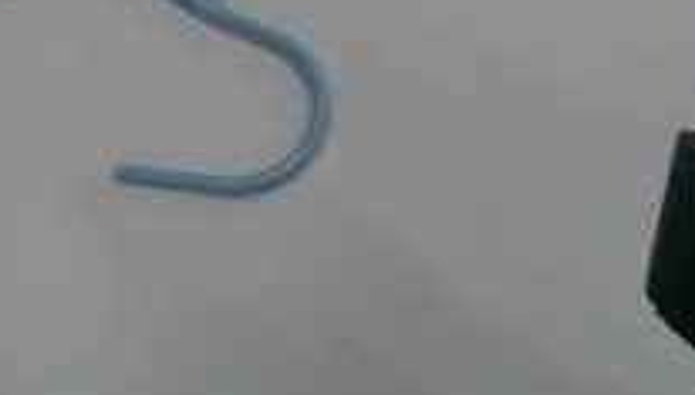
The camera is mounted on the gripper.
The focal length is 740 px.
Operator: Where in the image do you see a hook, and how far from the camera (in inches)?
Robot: x=318, y=102, 7.8 inches
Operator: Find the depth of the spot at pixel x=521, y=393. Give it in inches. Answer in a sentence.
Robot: The spot at pixel x=521, y=393 appears at a camera distance of 7.0 inches.
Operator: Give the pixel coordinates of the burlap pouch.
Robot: I can't see the burlap pouch here.
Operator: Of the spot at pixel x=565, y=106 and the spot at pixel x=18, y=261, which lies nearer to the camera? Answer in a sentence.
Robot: In this photo, of the spot at pixel x=565, y=106 and the spot at pixel x=18, y=261, the one closer to the camera is the spot at pixel x=18, y=261.
